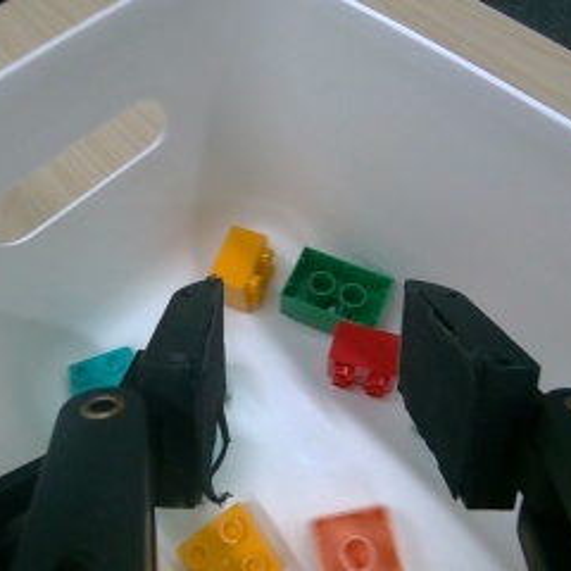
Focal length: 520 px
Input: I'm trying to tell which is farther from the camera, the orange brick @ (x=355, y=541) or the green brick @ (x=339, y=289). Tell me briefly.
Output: the green brick
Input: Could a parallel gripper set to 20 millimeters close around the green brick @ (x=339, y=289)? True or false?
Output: False
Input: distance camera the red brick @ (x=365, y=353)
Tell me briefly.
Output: Looks like 227 millimeters.
